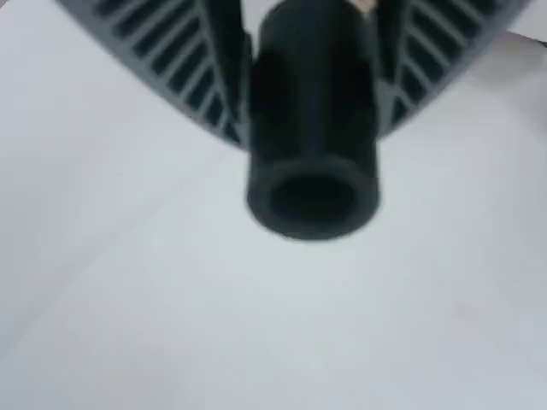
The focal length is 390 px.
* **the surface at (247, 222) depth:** 24.7 centimeters.
